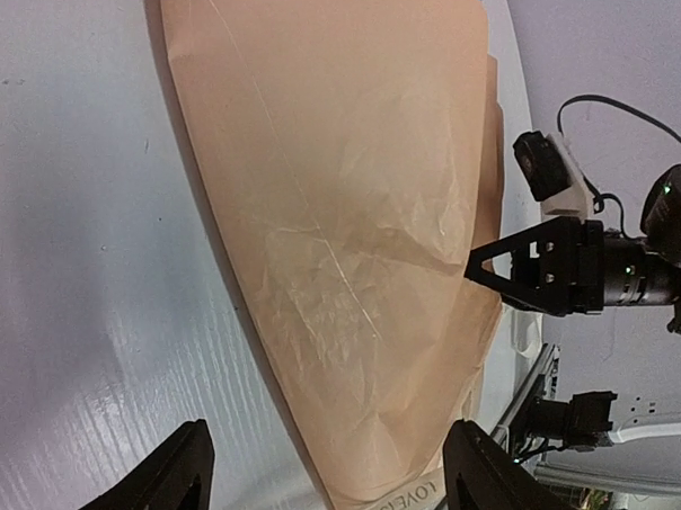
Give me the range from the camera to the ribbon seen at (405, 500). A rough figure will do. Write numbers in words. Twenty centimetres.
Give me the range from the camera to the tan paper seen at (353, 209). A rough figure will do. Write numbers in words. Sixteen centimetres.
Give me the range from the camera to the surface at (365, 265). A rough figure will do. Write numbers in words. Sixteen centimetres.
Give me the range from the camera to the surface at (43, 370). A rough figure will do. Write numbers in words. Ten centimetres.
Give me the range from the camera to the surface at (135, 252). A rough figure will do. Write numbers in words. Thirteen centimetres.
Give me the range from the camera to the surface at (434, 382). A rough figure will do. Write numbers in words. Twenty-two centimetres.
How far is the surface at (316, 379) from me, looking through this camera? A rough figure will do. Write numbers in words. Sixteen centimetres.
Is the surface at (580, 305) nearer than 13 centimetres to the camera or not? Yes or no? No.
